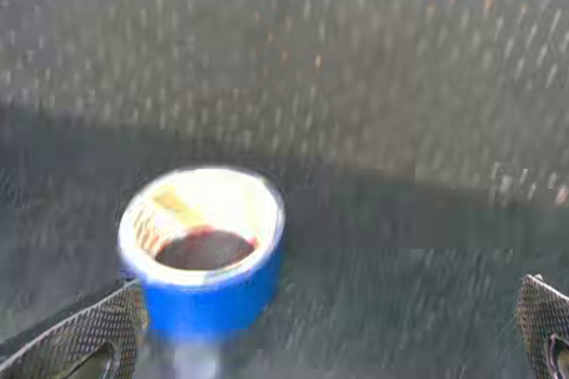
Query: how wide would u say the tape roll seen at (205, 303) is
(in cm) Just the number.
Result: 8.0
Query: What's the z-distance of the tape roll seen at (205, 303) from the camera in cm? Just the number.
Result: 20.4
